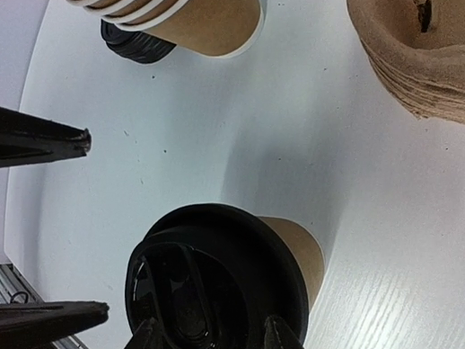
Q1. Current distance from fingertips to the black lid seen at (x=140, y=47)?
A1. About 238 millimetres.

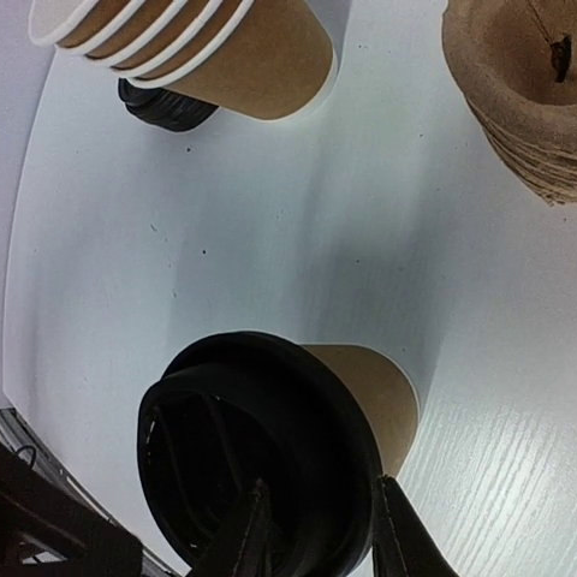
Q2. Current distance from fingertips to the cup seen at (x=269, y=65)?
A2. About 167 millimetres.

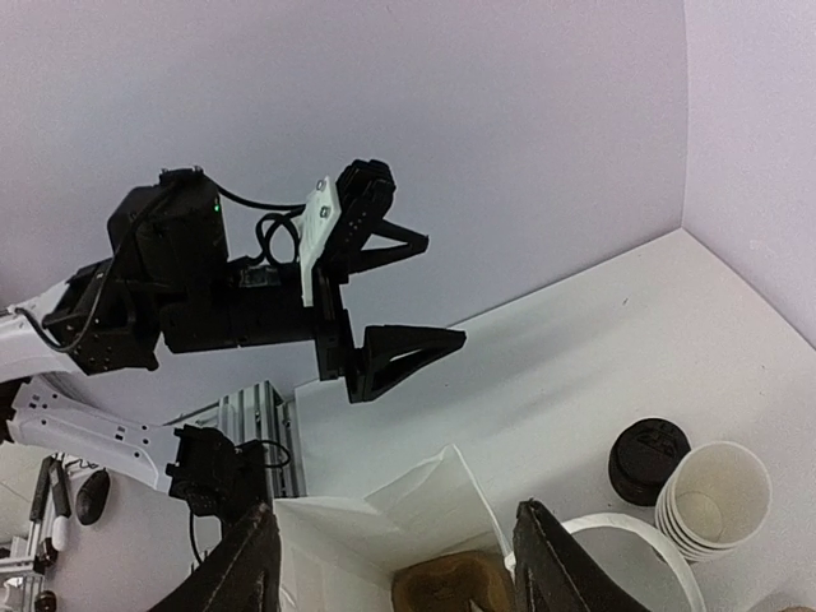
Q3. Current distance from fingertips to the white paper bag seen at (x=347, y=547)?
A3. About 252 millimetres.

